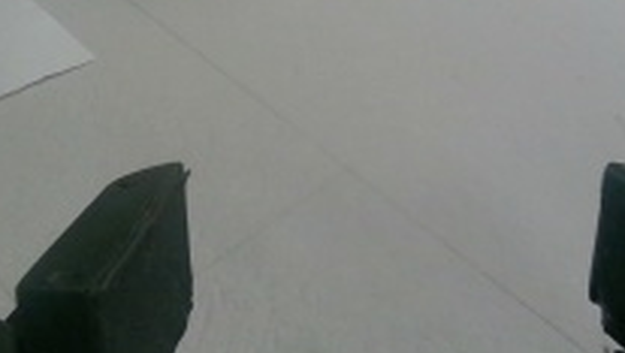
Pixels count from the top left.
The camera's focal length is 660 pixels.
How far do you reckon point (76, 212) is from point (336, 49)? (Unit: mm) Number only.
105
How far is point (76, 212) from where the picture was taken? (Unit: mm) Number only.
176
Is point (457, 76) more remote from the camera than point (273, 345)?
yes
camera to point (608, 7) distance pls
(Unit: mm) Number only.
262
I need the actual distance from point (457, 76) to point (403, 89), not the on-screen one. (Unit: mm) Number only.
21
